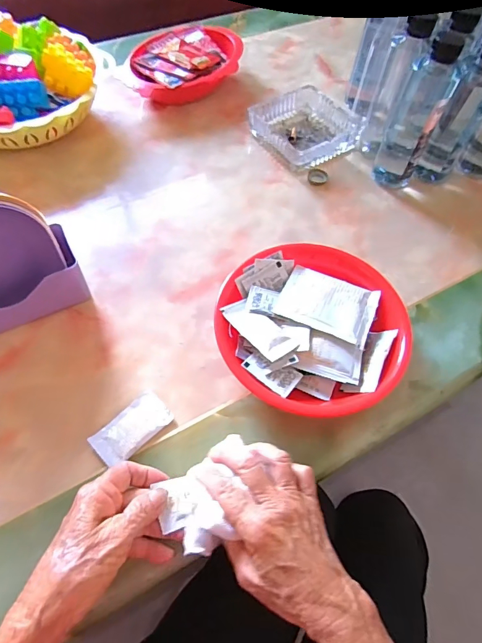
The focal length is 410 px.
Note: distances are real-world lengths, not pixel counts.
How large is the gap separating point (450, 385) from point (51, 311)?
426mm

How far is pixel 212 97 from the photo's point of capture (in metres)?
0.646

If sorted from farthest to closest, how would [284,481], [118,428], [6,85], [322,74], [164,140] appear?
1. [322,74]
2. [164,140]
3. [6,85]
4. [118,428]
5. [284,481]

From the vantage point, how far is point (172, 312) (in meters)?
0.452

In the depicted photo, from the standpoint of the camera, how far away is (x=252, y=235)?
0.514 m

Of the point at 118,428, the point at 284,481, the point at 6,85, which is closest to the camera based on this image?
the point at 284,481

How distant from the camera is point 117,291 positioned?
1.508 feet

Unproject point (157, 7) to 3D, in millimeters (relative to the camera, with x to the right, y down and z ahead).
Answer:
(-212, -796, 1045)

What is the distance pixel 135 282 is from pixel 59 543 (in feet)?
0.888

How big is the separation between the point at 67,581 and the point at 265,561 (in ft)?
0.429

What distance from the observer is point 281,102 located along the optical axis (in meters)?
0.613

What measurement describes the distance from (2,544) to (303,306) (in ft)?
1.104

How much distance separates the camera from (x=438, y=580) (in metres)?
0.804

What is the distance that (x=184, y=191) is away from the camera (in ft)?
1.788

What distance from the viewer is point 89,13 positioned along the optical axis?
3.342ft

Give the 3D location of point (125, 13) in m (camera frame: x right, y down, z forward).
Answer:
(-0.293, -0.776, 1.040)

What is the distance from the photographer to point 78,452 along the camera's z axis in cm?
37.1

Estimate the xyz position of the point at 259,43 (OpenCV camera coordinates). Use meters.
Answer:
(0.033, -0.491, 0.728)

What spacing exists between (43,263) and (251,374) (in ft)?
0.785

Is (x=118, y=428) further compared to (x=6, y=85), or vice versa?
(x=6, y=85)

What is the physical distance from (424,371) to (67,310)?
1.268 feet

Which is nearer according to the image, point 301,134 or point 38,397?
point 38,397

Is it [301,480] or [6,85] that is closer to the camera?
[301,480]
